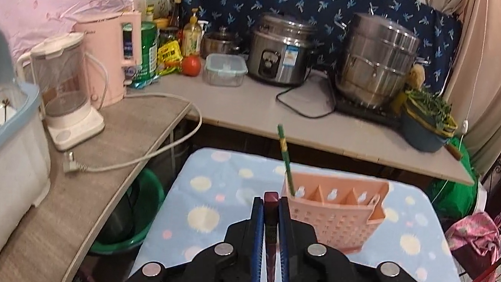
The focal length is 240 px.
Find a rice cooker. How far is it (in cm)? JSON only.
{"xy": [281, 42], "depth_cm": 78.2}
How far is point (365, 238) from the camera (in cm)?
38.7
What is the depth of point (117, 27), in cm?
45.5
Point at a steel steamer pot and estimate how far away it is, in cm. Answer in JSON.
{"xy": [379, 53], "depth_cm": 68.0}
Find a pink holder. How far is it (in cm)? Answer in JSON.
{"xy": [343, 208], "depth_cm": 31.6}
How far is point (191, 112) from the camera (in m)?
0.633
